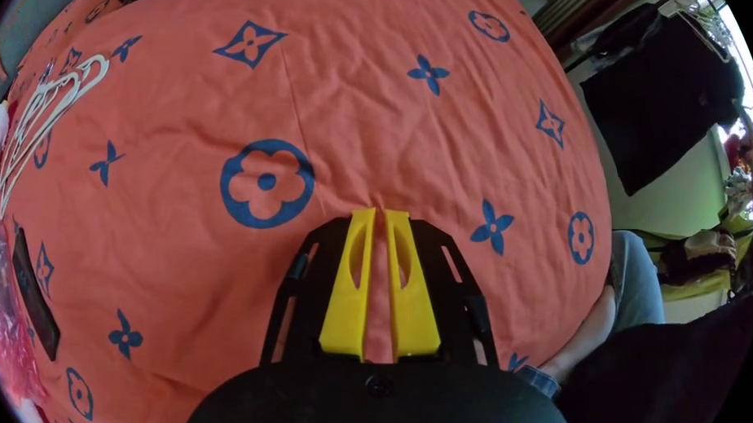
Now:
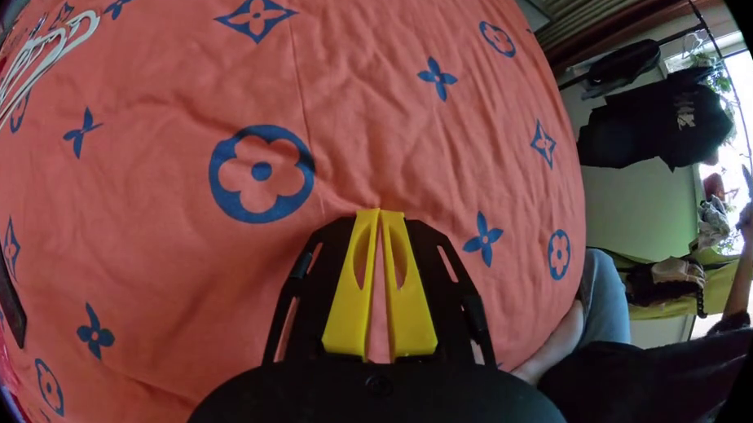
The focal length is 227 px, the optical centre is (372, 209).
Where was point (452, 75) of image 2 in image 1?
[444, 69]
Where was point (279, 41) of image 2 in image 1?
[273, 63]
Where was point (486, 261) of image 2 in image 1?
[497, 250]
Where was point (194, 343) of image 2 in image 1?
[214, 340]
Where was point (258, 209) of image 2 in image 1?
[265, 216]
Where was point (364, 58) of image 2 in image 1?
[353, 66]
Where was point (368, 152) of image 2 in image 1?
[363, 153]
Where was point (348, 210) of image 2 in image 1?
[346, 210]
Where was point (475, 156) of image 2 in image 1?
[475, 145]
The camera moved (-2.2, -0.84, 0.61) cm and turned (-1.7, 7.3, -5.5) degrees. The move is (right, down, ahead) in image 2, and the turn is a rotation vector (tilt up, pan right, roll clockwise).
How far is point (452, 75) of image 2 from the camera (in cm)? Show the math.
In image 1: (444, 69)
Lens distortion: too large to triangulate
Depth ≈ 21.3 cm
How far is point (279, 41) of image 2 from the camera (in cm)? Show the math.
In image 1: (273, 63)
Lens distortion: too large to triangulate
Depth ≈ 15.4 cm
